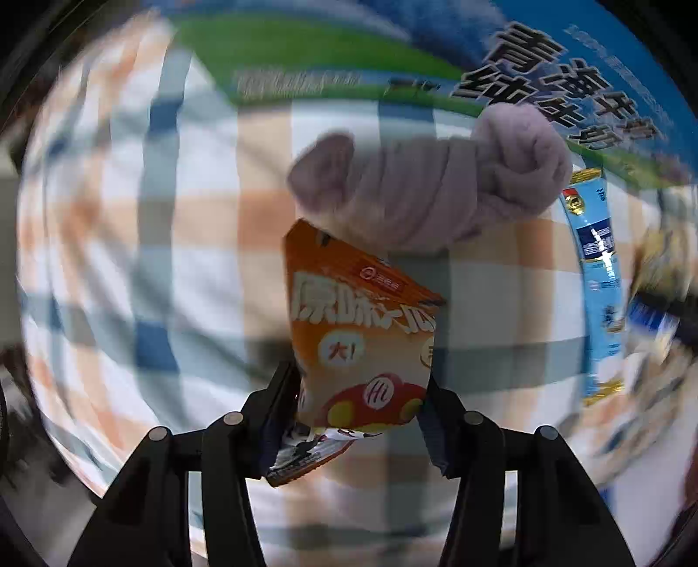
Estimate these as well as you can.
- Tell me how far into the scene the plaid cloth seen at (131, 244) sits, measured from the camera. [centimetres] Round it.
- about 10 cm
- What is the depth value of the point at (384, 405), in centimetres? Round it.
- about 8 cm
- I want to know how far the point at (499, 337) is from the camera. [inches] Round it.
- about 4 in
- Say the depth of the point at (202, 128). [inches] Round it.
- about 4 in
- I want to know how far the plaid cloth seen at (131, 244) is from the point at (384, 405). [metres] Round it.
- about 0.14 m
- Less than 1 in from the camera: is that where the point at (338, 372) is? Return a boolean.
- false
